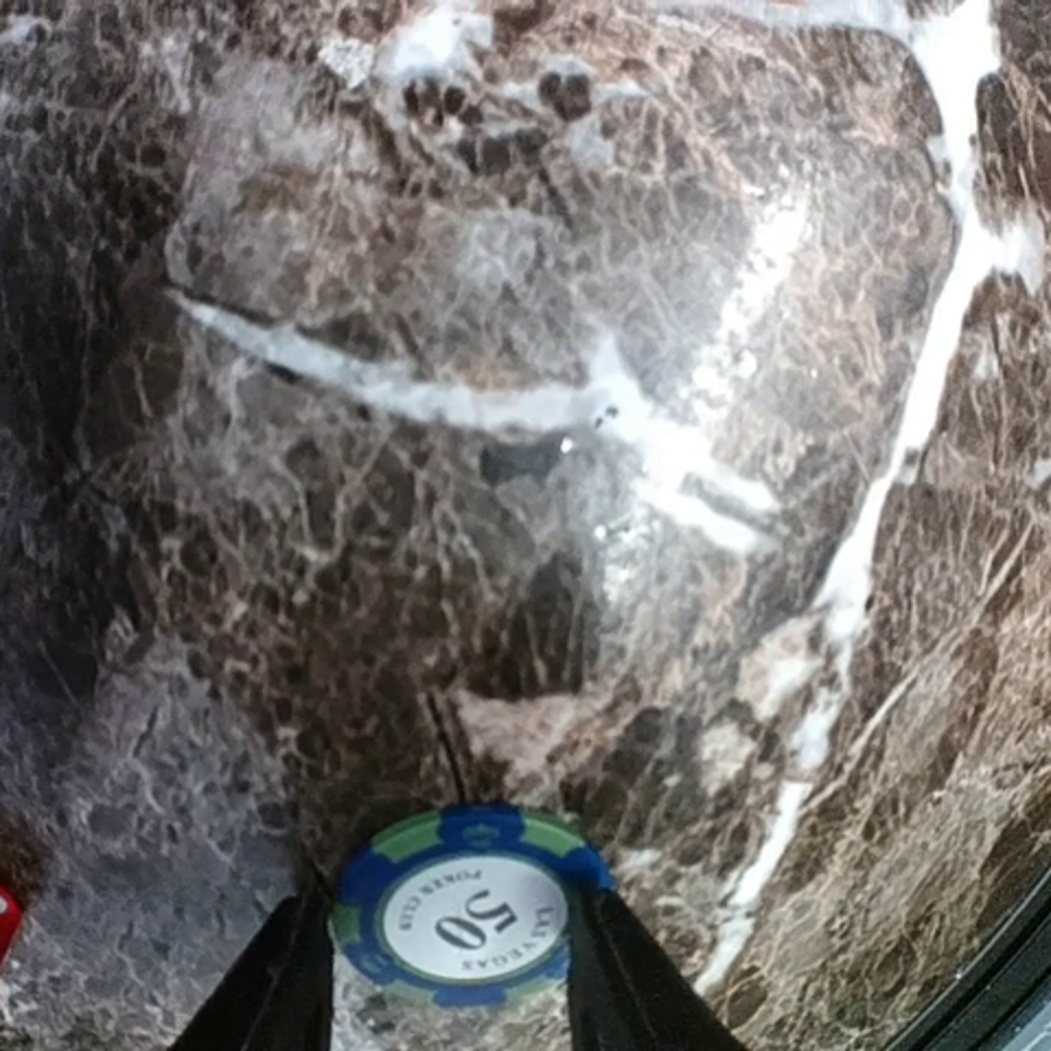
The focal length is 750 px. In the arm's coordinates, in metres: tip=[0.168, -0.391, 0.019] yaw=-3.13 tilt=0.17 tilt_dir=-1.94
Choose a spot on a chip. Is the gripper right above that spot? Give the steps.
Chip: at (454, 903)
Spot straight below the gripper: (450, 925)
Error right in the image: about 0.000 m
Error up in the image: about 0.005 m
Image right, in the arm's axes = (cos(yaw), sin(yaw)) = (cos(-3.13), sin(-3.13)) = (-1.000, -0.012)
Image up, in the arm's axes = (-sin(yaw), cos(yaw)) = (0.012, -1.000)
Move = error right * image right + error up * image up = 0.000 * (-1.000, -0.012) + 0.005 * (0.012, -1.000) = (0.000, -0.005) m
New position = tip + move = (0.168, -0.391) + (0.000, -0.005) = (0.168, -0.396) m
Length of the move = sqrt(0.000^2 + (-0.005)^2) = 0.005 m
Lined up (within 0.02 m)? 0.005 < 0.02, so yes
